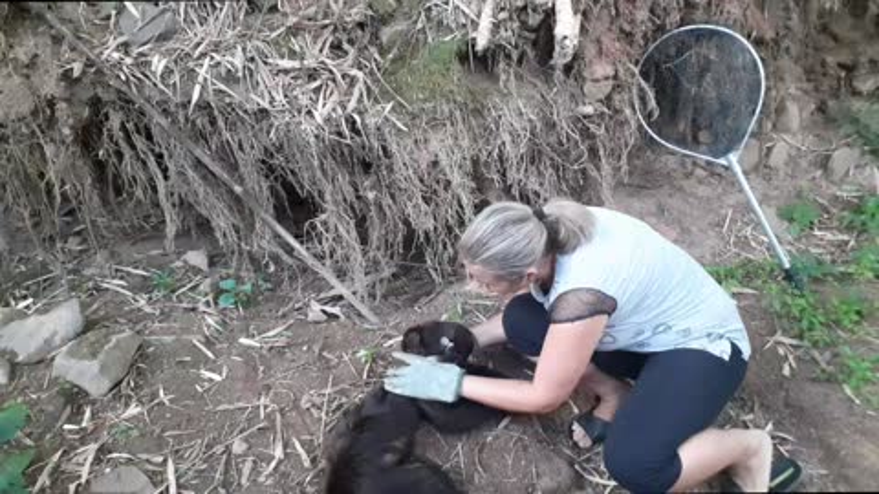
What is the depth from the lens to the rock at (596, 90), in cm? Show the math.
Edge pixels: (583, 89), (612, 89)
True span parallel to the image plane ≈ 13.0 cm
Span in pixels = 612 − 583 = 29 px
Focal length ≈ 790 px
Distance = focal length × true span / span in pixels = 790 × 13.0 / 29 = 354.1 cm
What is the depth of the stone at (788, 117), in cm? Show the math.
Edge pixels: (788, 97), (788, 133)
True span parallel to the image plane ≈ 18.8 cm
Span in pixels = 133 − 97 = 36 px
Distance = focal length × true span / span in pixels = 790 × 18.8 / 36 = 412.6 cm
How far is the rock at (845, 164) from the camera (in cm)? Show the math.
Edge pixels: (827, 161), (859, 161)
True span parallel to the image plane ≈ 16.4 cm
Span in pixels = 859 − 827 = 32 px
Distance = focal length × true span / span in pixels = 790 × 16.4 / 32 = 404.9 cm
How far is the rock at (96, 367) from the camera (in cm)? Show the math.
Edge pixels: (127, 329), (91, 397)
True span parallel to the image plane ≈ 29.7 cm
Span in pixels = √((127 − 91)² + (397 − 329)²) = 77 px
Distance = focal length × true span / span in pixels = 790 × 29.7 / 77 = 304.7 cm
